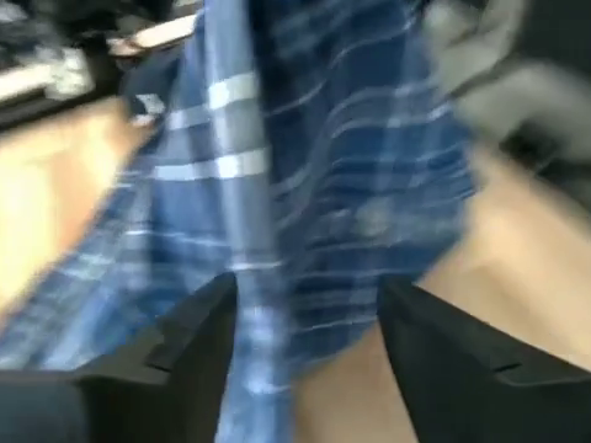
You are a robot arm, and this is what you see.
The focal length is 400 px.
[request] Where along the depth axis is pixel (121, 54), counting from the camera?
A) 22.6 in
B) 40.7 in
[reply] A
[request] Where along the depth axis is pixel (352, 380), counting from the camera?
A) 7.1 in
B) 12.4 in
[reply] B
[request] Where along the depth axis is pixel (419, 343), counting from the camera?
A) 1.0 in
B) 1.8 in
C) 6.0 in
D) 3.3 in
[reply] D
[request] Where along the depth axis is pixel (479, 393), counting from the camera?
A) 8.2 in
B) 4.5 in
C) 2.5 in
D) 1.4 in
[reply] C
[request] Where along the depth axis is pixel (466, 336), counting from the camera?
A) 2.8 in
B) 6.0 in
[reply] A
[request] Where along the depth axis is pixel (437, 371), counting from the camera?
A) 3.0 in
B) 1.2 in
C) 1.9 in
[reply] A
